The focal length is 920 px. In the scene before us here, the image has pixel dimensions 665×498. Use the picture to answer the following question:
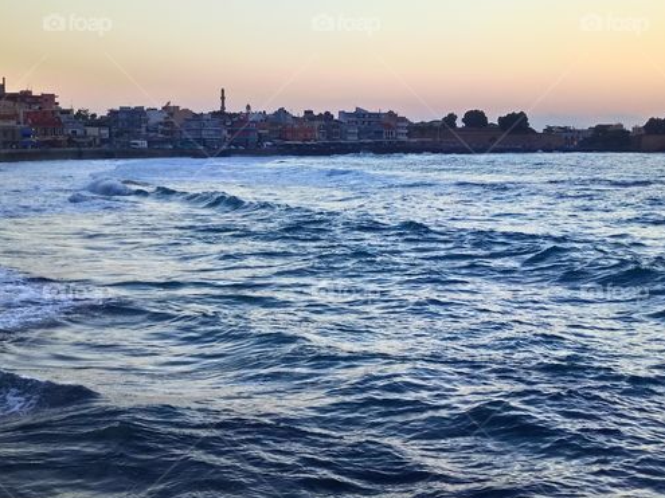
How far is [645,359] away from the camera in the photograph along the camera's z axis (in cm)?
1147

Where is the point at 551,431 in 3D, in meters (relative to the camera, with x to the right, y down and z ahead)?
(2.01, 1.68, 8.44)

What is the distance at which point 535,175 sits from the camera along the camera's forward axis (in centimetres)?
7872

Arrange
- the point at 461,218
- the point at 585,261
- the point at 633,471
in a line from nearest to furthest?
the point at 633,471 → the point at 585,261 → the point at 461,218

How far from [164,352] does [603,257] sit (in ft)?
42.6

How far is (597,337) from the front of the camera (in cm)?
1282

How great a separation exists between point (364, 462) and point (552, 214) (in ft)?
101

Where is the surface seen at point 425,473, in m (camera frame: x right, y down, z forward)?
(0.74, 1.80, 7.33)

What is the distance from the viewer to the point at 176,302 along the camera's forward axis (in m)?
15.6

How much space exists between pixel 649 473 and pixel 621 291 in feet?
33.3

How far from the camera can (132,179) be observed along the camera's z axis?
71317 millimetres

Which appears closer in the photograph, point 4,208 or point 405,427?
point 405,427

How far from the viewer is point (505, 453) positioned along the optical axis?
7.88m

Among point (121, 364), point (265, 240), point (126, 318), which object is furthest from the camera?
point (265, 240)

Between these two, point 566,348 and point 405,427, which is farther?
point 566,348

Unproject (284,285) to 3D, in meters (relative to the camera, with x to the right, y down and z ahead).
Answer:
(-0.96, 0.72, 18.05)

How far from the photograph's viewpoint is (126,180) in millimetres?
66698

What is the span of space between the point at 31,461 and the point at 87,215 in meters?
29.9

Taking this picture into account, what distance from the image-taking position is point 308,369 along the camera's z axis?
35.5ft

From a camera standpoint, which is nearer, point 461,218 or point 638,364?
point 638,364

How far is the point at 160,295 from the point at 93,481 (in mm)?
9480

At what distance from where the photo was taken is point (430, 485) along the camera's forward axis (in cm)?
704

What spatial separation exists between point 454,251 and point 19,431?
16.9 metres
